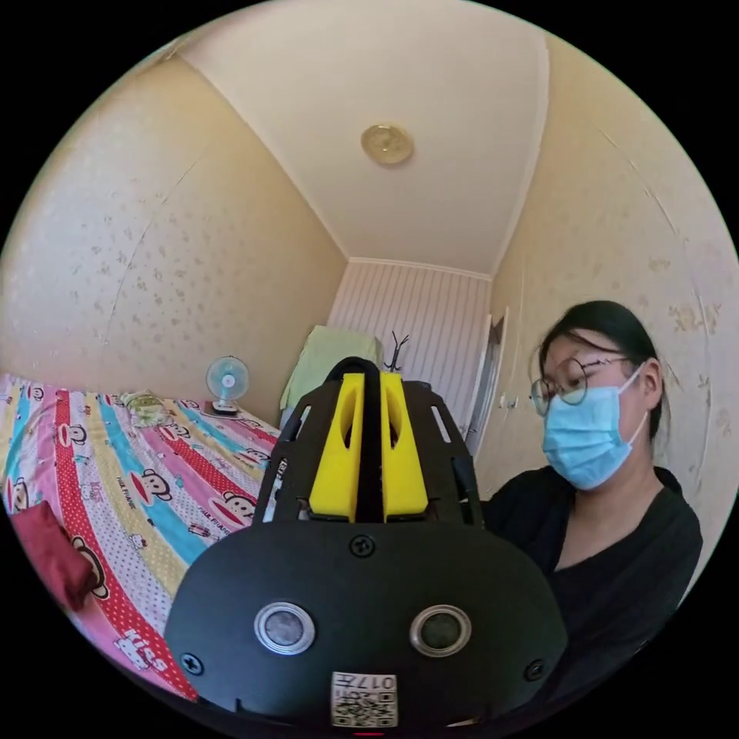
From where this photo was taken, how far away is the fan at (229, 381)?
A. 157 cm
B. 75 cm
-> A.
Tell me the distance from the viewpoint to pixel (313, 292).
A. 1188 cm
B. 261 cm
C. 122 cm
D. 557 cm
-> B.
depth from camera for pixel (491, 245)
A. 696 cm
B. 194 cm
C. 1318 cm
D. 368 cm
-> B.
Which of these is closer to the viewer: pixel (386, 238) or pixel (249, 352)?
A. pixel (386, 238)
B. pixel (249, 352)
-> B.
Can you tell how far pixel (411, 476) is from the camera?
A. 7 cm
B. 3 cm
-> A.
